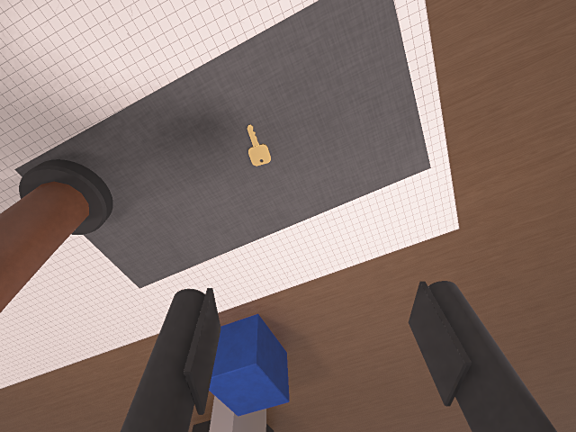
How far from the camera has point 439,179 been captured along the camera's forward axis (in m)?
0.374

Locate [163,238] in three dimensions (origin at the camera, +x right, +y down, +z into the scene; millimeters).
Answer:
(-163, 29, 397)

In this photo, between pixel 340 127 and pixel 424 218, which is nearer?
pixel 340 127

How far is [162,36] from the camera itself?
0.917ft

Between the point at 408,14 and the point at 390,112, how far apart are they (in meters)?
0.087

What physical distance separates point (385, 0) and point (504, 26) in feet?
3.676

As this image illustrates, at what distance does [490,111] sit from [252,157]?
1.258 metres

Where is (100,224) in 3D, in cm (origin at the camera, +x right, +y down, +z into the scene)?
(-22.2, 1.0, 35.9)

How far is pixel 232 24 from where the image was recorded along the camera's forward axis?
278mm

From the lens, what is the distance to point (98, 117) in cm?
31.5

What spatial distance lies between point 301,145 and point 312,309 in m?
1.565

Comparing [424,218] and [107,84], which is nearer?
[107,84]

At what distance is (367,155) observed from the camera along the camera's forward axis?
0.350 meters

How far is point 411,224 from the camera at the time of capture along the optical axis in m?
0.408

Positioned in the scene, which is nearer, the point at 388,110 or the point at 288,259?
the point at 388,110

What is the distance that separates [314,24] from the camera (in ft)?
0.917

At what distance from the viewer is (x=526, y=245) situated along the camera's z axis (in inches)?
62.68

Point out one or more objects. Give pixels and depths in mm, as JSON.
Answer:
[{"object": "key", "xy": [257, 149], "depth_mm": 337}]
